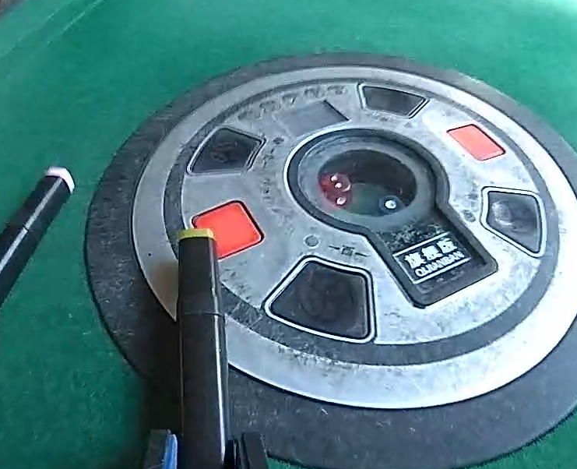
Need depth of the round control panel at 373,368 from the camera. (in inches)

5.6 inches or so.

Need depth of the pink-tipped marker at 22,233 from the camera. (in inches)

6.8 inches or so.

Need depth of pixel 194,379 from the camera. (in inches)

4.9 inches or so.

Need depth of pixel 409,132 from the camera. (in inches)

8.7 inches or so.

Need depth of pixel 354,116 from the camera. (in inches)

9.1 inches or so.

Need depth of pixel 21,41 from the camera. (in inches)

14.3 inches or so.

